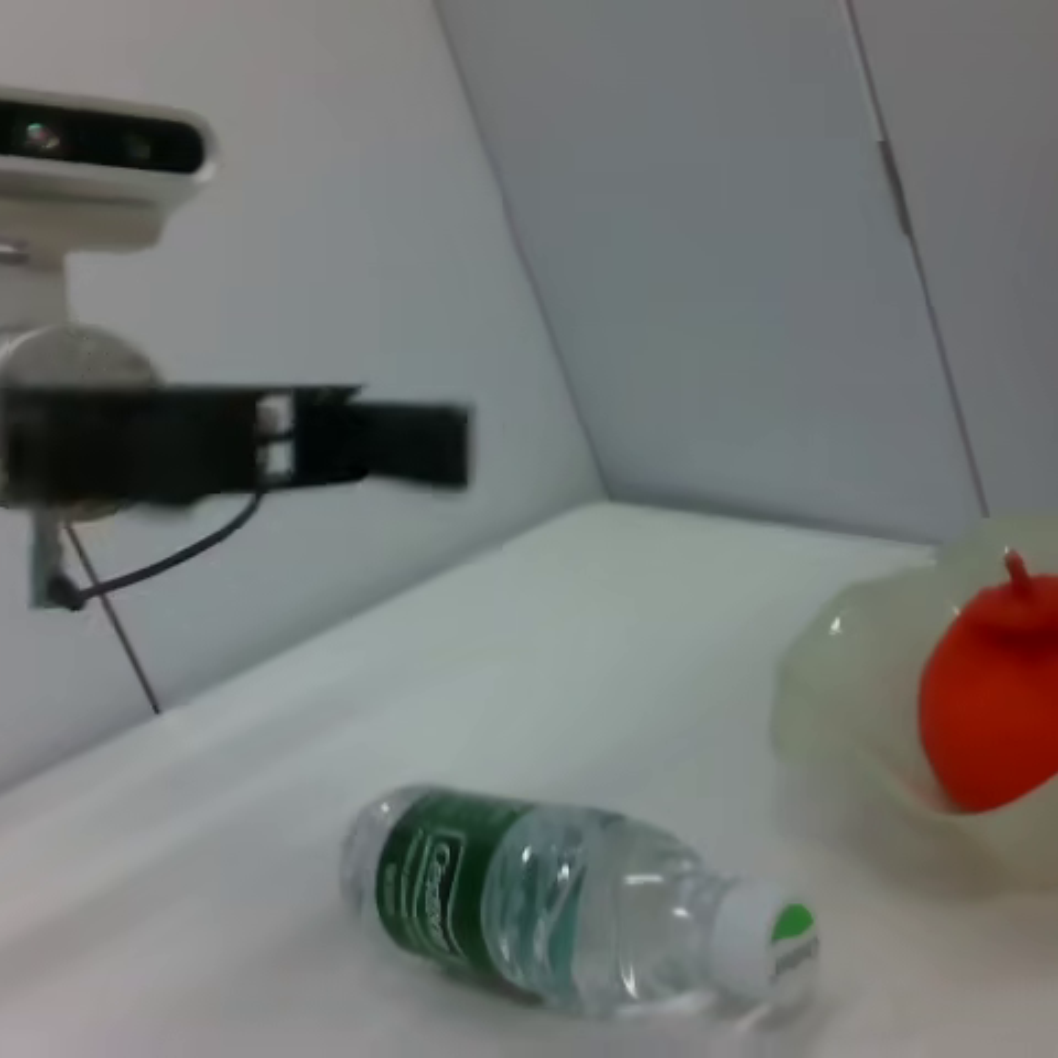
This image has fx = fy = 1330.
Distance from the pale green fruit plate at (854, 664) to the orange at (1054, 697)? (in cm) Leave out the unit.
9.1
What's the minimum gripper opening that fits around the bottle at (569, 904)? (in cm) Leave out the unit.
6.2
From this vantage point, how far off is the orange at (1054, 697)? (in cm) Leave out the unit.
42.4
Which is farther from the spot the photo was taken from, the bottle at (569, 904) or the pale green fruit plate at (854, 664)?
pale green fruit plate
